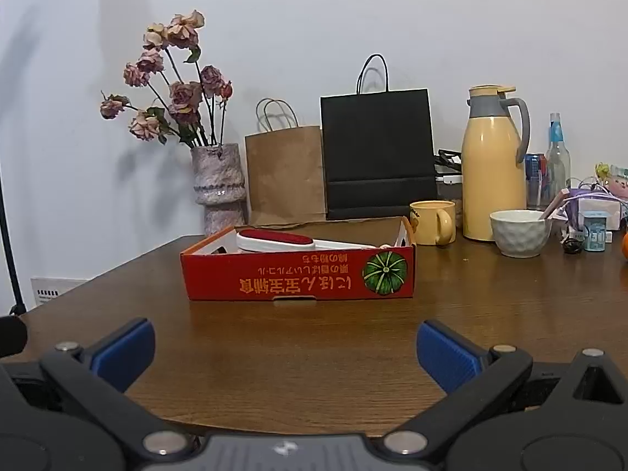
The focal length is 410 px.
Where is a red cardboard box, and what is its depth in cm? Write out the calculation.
Position in the image: (217, 272)
Opposite edges: (182, 266), (414, 256)
Size in pixels = √((414 − 182)² + (266 − 256)²) = 232 px
Real size ≈ 32.2 cm
Depth = focal length × real size ÷ size in pixels = 410 × 32.2 ÷ 232 = 56.9 cm
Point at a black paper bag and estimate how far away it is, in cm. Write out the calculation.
Position in the image: (379, 165)
Opposite edges: (322, 140), (431, 132)
Size in pixels = √((431 − 322)² + (140 − 132)²) = 109 px
Real size ≈ 25.1 cm
Depth = focal length × real size ÷ size in pixels = 410 × 25.1 ÷ 109 = 94.4 cm
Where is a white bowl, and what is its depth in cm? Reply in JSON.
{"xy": [519, 229], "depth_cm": 59.9}
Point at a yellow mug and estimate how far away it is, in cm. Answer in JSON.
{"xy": [434, 219], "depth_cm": 76.4}
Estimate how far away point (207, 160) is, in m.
0.99
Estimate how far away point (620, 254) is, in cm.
54.8
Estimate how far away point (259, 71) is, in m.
1.04
